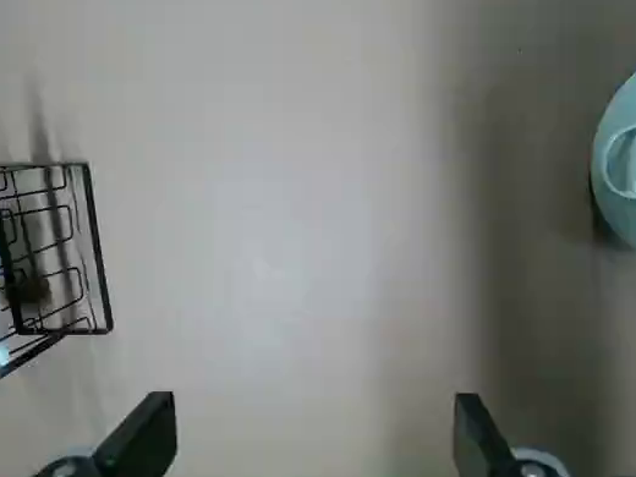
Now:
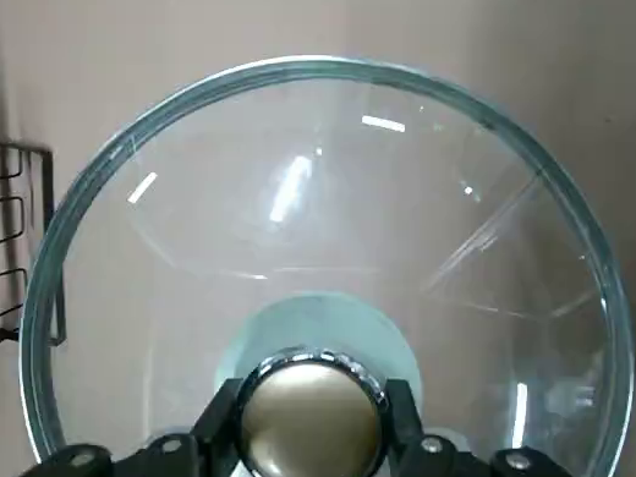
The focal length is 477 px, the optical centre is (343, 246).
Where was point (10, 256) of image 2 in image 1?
[62, 257]
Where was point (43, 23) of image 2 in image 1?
[68, 61]
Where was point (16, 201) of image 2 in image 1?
[63, 209]
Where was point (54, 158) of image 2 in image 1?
[90, 170]
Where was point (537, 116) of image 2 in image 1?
[461, 55]
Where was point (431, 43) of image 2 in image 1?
[370, 16]
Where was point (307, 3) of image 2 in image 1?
[271, 5]
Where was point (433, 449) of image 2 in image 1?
on the gripper
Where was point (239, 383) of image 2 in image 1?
on the gripper
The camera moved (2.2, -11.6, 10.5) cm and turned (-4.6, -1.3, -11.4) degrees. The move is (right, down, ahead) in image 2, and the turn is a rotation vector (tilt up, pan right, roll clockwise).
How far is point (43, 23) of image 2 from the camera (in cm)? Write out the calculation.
Match in image 1: (68, 61)
Lens distortion: small
Without the rotation = (68, 61) rotated by (4.6, 1.3, 11.4) degrees = (118, -34)
Shift in x = 118 - 43 = 75 px
Pixels from centre = 118 - 343 = -225 px
Depth = (focal length × move right - pixels from centre × move ahead) / shift = (477 × 2.2 - (-225) × 10.5) / 75 = (1049.4 - (-2362.5)) / 75 = 3411.9 / 75 = 45.5 cm
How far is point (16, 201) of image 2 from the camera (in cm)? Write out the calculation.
Match in image 1: (63, 209)
Lens distortion: small
Without the rotation = (63, 209) rotated by (4.6, 1.3, 11.4) degrees = (90, 117)
Shift in y = 117 - 201 = -84 px
Pixels from centre = 117 - 246 = -129 px
Depth = (focal length × move down - pixels from centre × move ahead) / shift = (477 × (-11.6) - (-129) × 10.5) / (-84) = (-5533.2 - (-1354.5)) / (-84) = -4178.7 / (-84) = 49.7 cm
